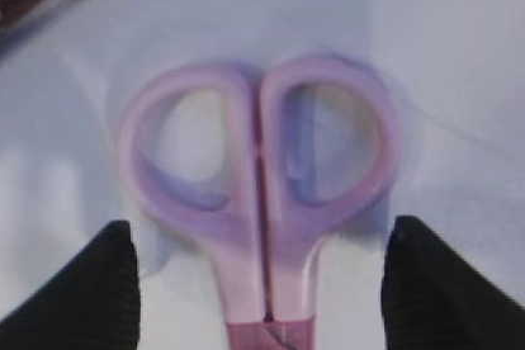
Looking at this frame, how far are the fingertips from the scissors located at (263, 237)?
0.4 centimeters
